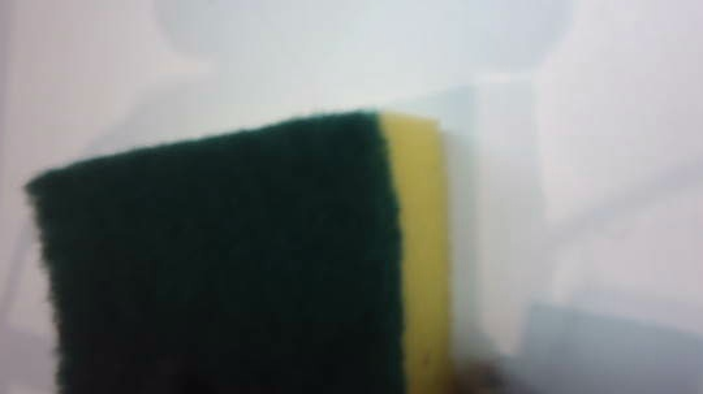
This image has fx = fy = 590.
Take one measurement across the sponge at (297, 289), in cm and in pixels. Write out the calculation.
True size ≈ 7.0 cm
Opposite edges: (52, 301), (446, 282)
Size in pixels = √((446 − 52)² + (301 − 282)²) = 394 px
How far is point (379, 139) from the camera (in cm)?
8.1
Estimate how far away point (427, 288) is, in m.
0.095
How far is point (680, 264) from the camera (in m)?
0.094
